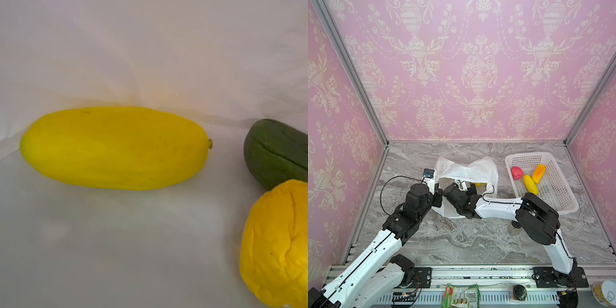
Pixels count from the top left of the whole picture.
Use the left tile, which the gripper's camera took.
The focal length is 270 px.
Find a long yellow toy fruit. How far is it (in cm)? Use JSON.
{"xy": [113, 148], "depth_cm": 17.3}
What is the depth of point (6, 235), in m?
0.177
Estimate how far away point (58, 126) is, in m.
0.171
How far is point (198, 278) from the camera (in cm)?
18.1
